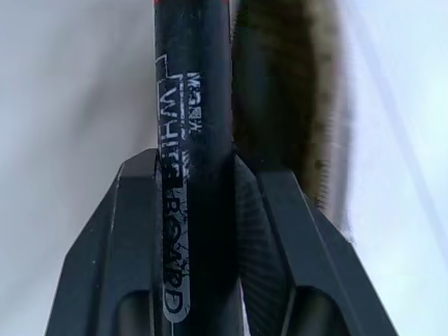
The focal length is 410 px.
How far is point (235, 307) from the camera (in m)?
0.087
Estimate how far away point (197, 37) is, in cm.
9.5
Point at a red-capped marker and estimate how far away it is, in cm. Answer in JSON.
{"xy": [187, 75], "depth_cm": 9.4}
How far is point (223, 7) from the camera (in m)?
0.101
